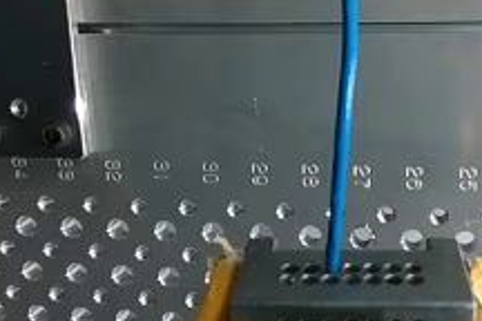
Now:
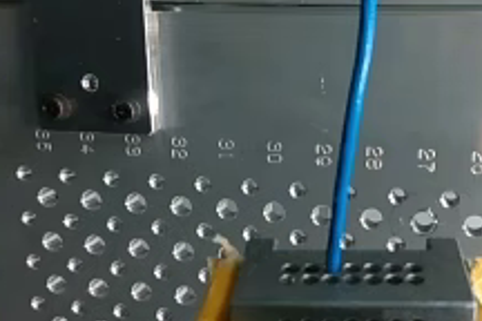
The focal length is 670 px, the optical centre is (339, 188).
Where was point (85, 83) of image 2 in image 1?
[15, 108]
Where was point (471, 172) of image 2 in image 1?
[406, 187]
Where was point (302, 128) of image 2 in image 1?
[236, 148]
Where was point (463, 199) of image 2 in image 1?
[399, 214]
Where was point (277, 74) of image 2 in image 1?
[209, 95]
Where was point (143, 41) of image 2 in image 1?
[71, 64]
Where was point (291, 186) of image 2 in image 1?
[229, 205]
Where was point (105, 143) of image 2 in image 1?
[38, 168]
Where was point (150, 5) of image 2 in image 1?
[77, 28]
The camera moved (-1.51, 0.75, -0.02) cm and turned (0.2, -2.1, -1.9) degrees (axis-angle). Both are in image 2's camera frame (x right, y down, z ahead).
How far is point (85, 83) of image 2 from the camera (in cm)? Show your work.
Match in image 1: (15, 108)
Lens distortion: small
Corrected for the turn = (15, 108) rotated by (-0.2, 2.1, 1.9) degrees = (48, 102)
Shift in x = 48 - 85 = -37 px
Pixels from centre = 48 - 339 = -291 px
Depth = (focal length · move right - pixels from centre · move ahead) / shift = (670 · (-1.51) - (-291) · (-0.02)) / (-37) = (-1011.7 - 5.82) / (-37) = -1017.52 / (-37) = 27.5 cm
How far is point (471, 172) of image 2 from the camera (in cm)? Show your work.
Match in image 1: (406, 187)
Lens distortion: small
Corrected for the turn = (406, 187) rotated by (-0.2, 2.1, 1.9) degrees = (431, 192)
Shift in x = 431 - 471 = -40 px
Pixels from centre = 431 - 339 = 92 px
Depth = (focal length · move right - pixels from centre · move ahead) / shift = (670 · (-1.51) - 92 · (-0.02)) / (-40) = (-1011.7 - (-1.84)) / (-40) = -1009.86 / (-40) = 25.2 cm
